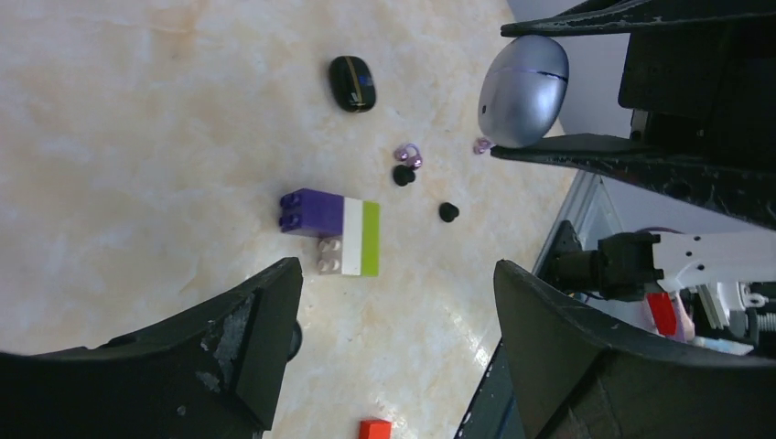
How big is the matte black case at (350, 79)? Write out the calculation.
Real size: about 5.2 cm
Edge pixels: (342, 56), (361, 112)
Apparent size = sqrt((361 - 342)^2 + (112 - 56)^2) = 59 px
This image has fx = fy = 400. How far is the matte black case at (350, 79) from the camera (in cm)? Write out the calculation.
Distance = focal length * real size / apparent size = 400 * 5.2 / 59 = 35.3 cm
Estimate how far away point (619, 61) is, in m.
0.681
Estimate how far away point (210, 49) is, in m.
0.299
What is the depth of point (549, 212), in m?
0.649
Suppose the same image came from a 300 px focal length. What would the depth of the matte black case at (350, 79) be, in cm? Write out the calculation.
Distance = focal length * real size / apparent size = 300 * 5.2 / 59 = 26.4 cm
